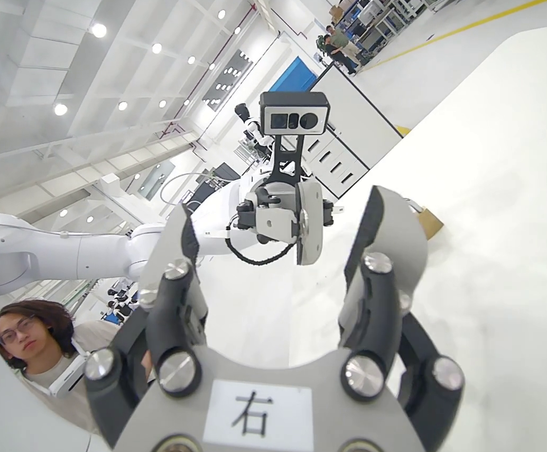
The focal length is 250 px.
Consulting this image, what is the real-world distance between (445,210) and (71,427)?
57.5 centimetres

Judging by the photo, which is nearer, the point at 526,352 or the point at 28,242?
the point at 526,352

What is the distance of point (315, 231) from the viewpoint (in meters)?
0.186

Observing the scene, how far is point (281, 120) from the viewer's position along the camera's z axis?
0.783 feet

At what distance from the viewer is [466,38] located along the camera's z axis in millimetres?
2287

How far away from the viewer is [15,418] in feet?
0.903

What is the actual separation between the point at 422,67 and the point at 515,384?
367.3 cm

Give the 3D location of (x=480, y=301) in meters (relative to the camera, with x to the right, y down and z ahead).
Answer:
(0.171, 0.062, 0.211)

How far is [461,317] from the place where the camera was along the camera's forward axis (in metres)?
0.218

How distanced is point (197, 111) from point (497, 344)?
6413 mm

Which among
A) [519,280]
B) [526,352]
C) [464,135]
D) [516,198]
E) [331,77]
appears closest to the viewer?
[526,352]

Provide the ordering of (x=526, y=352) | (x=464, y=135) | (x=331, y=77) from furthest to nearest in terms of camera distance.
(x=331, y=77) > (x=464, y=135) > (x=526, y=352)

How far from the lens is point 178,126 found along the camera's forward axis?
574.1cm

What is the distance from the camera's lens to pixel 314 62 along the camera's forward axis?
17.506 feet

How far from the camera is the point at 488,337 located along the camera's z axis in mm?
191

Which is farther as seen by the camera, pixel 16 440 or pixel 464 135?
pixel 464 135

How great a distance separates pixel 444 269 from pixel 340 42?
582.1cm

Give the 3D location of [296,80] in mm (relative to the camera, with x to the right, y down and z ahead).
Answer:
(203, -1172, 1923)

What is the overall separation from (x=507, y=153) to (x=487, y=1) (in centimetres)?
388.6

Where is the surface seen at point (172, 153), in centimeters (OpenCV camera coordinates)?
(-231.7, -168.1, 560.5)

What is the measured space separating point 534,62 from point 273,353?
205.5 centimetres

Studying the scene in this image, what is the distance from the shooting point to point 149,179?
5585 millimetres

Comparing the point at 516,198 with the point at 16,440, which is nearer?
the point at 516,198
